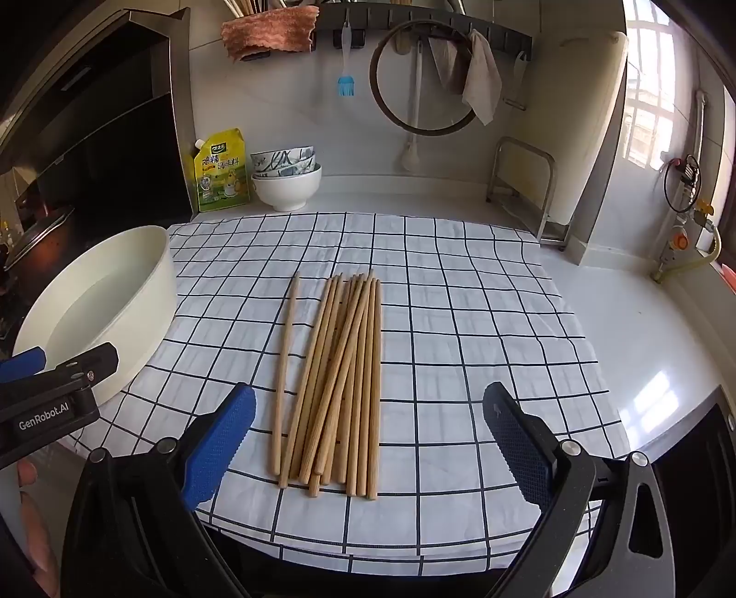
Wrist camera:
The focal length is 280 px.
point (469,517) depth estimate	0.145 m
point (576,376) depth estimate	0.229 m
point (368,415) depth estimate	0.204 m
point (547,263) depth estimate	0.389 m
point (295,90) depth estimate	0.414 m
point (227,411) depth estimate	0.084 m
